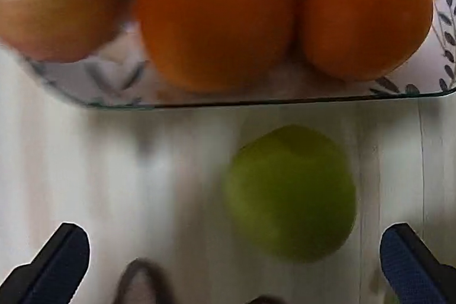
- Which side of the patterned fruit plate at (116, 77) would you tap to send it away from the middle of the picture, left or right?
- right
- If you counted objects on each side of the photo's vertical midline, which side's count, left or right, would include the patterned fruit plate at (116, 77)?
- left
